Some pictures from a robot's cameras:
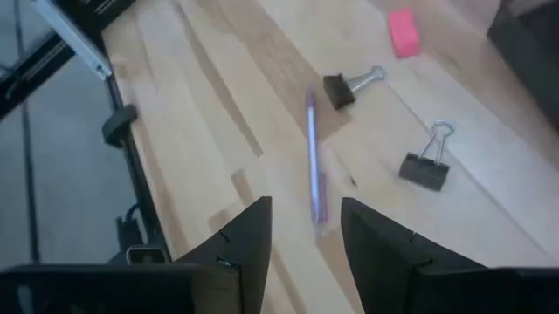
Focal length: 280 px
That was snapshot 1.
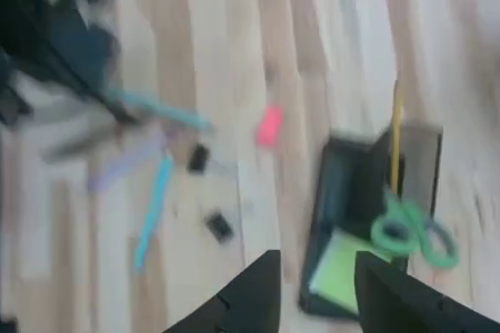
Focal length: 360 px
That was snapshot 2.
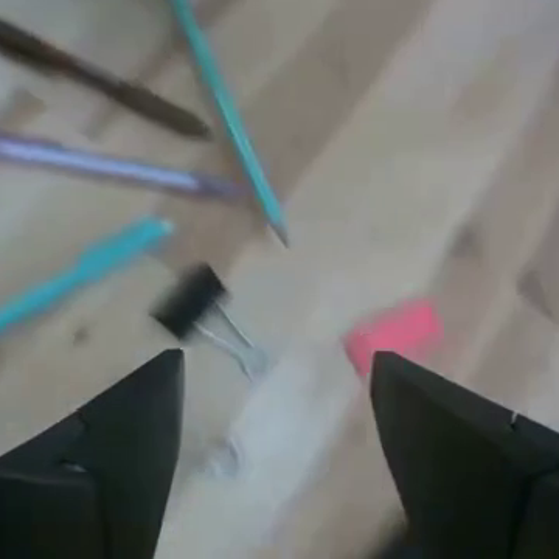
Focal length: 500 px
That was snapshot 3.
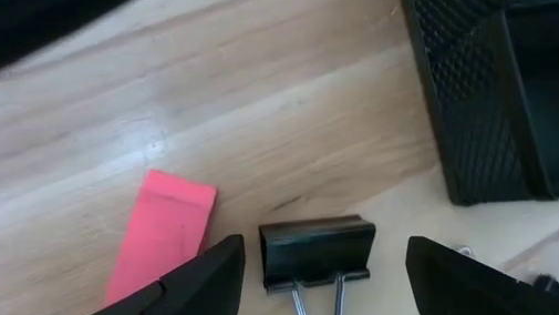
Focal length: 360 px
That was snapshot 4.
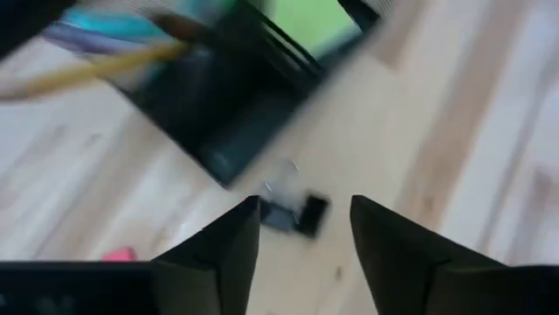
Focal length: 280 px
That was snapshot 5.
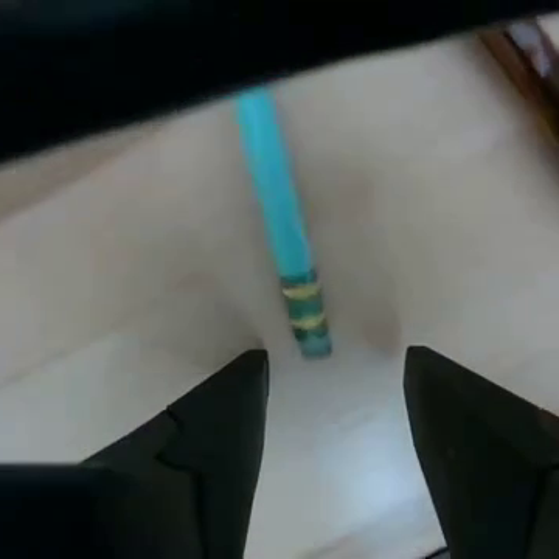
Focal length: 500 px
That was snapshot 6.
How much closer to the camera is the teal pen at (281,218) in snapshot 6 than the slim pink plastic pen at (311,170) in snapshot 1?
16.0cm
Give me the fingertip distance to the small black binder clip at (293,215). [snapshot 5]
~11.1cm
